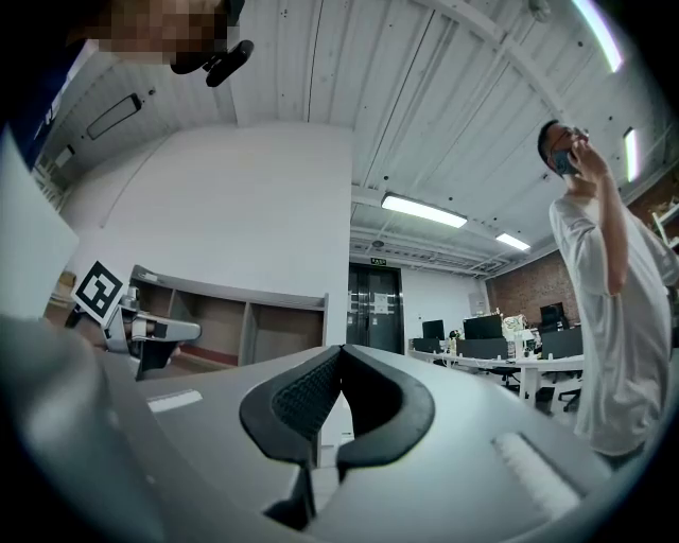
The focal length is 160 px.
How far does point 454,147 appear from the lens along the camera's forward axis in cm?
126.0

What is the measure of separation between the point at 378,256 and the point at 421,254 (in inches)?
44.02

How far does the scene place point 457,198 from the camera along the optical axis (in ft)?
6.397

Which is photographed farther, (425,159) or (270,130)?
(425,159)

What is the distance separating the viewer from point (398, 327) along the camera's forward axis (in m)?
3.464

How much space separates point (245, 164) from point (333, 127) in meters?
0.901

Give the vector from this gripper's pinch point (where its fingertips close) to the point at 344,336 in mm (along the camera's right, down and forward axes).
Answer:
(11, 223, 490)

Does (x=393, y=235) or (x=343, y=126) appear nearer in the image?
(x=343, y=126)

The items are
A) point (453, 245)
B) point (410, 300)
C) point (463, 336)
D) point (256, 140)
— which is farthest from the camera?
point (410, 300)

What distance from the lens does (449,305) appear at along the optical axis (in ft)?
12.413

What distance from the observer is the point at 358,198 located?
1.877 meters

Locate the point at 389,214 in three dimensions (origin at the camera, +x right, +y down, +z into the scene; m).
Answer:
(0.738, -0.817, 2.422)

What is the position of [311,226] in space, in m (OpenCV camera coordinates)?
(-0.154, -0.193, 0.754)

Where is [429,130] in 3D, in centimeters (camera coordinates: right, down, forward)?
(85.3, -134.6, 119.5)

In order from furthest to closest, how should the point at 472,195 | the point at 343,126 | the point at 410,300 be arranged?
the point at 410,300 → the point at 472,195 → the point at 343,126

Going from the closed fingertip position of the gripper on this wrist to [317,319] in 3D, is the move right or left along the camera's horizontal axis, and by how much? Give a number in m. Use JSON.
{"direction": "left", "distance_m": 0.092}

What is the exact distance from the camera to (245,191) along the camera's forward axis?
0.766m

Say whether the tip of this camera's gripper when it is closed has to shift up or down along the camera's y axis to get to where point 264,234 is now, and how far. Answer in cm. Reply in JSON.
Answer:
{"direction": "up", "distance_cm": 19.8}

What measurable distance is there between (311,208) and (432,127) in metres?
1.527

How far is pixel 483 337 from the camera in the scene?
158.4 cm

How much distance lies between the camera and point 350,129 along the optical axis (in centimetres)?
124.5

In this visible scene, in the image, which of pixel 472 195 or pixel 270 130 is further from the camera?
pixel 472 195

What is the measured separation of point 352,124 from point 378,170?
0.614m

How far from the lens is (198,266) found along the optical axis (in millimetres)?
577

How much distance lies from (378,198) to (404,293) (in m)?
2.540

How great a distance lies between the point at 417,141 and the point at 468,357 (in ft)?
8.916

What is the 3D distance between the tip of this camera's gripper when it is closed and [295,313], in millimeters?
535
